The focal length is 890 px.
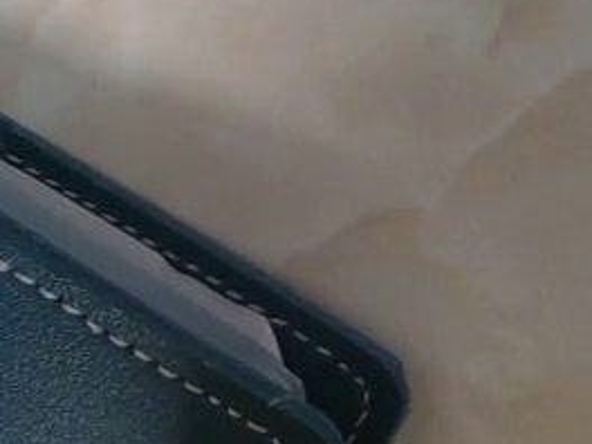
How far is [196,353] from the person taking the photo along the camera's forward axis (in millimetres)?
84

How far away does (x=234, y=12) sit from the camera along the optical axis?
0.10 meters

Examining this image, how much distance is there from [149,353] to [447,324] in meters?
0.03

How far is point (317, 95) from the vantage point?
0.09 meters

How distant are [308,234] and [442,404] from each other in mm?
24

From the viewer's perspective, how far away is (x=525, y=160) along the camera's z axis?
0.09 metres

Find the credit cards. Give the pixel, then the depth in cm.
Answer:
(95, 236), 9.4 cm

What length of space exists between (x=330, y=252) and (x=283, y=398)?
0.79 inches

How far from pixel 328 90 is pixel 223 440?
3.7 centimetres

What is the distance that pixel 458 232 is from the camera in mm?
92

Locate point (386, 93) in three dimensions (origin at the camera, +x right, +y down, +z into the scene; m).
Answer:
(0.009, -0.013, 0.091)

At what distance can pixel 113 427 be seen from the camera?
0.09m

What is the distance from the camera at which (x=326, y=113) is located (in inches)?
3.70

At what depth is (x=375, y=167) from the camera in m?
0.09

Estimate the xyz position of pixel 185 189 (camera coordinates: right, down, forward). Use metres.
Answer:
(-0.013, -0.004, 0.102)
